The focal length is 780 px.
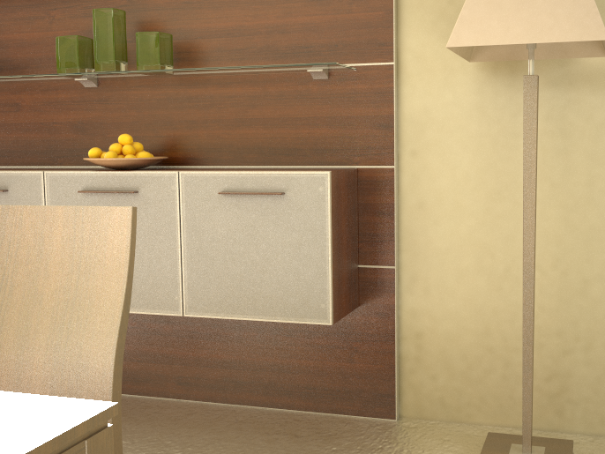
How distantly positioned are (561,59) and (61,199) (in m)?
2.05

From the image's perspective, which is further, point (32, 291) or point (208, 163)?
point (208, 163)

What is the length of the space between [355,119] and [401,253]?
1.88ft

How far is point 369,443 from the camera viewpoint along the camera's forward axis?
2967mm

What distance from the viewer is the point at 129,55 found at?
3.46 metres

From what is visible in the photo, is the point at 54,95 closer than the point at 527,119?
No

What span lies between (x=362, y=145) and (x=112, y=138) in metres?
1.16

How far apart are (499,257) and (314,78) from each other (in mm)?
1033

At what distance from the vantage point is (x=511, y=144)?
2.96 metres

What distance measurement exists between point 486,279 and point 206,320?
123cm

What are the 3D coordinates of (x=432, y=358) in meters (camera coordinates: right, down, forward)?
(0.53, 0.54, 3.16)

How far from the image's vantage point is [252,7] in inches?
127

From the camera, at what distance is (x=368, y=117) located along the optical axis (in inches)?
122

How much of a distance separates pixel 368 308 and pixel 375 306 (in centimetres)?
3

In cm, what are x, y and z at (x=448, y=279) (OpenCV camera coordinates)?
(58, 21, 310)

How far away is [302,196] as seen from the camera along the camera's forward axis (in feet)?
9.43

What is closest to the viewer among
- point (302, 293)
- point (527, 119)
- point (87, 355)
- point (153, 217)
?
point (87, 355)

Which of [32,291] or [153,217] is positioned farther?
[153,217]

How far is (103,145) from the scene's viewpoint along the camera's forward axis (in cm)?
356

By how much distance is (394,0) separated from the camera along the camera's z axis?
302 cm

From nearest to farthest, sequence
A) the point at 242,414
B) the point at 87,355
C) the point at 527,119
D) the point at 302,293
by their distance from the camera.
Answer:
the point at 87,355
the point at 527,119
the point at 302,293
the point at 242,414

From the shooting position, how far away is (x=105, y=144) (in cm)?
355

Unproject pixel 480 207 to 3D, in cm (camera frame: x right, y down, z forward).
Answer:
(70, -8, 303)
